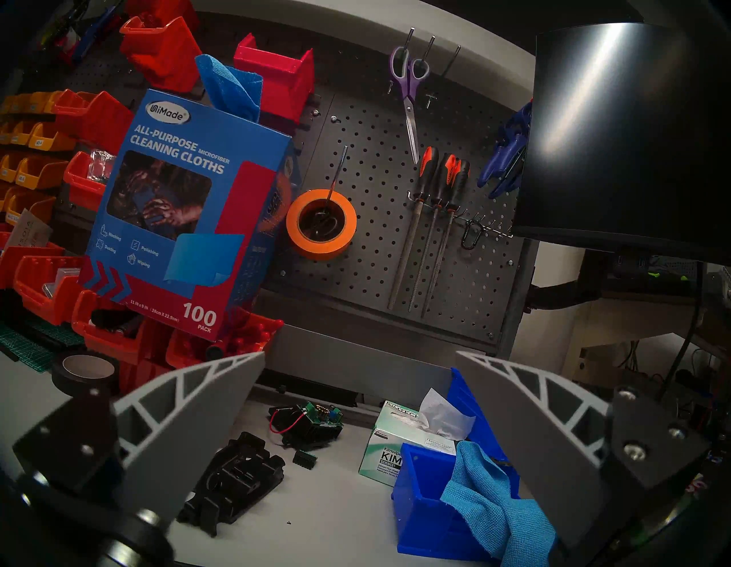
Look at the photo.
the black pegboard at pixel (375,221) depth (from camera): 51 centimeters
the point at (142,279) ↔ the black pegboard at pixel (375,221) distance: 37 centimeters
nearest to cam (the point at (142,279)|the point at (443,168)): the point at (142,279)
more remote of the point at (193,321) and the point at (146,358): the point at (146,358)
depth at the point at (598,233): 28 centimeters
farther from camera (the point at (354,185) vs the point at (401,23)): the point at (401,23)
